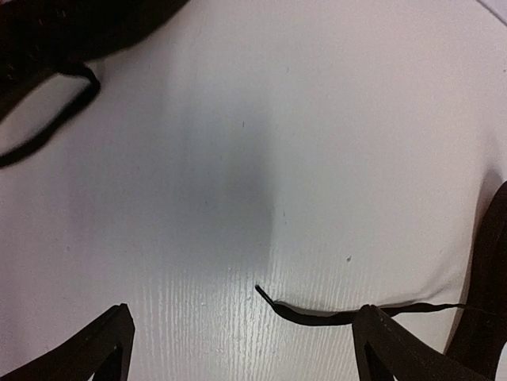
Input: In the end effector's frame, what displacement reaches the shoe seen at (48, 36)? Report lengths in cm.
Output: Left: 12.2 cm, up: 11.9 cm and forward: 8.2 cm
